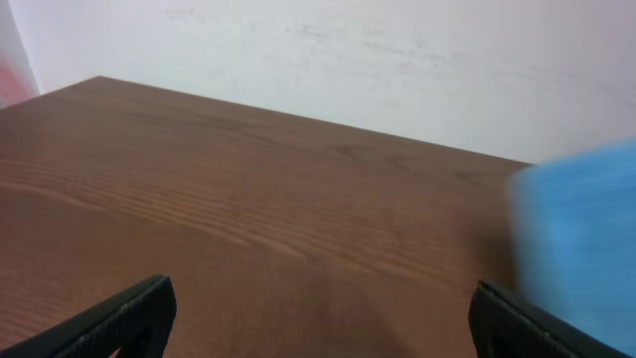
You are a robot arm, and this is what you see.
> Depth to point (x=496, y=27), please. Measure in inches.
20.5 inches
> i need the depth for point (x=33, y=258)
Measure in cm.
28.2 centimeters
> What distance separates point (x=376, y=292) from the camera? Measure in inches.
12.0 inches
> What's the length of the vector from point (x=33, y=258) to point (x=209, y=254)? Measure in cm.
14.9 centimeters
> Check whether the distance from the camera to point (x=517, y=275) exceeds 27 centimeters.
Yes
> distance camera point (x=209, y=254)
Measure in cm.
31.4 centimeters
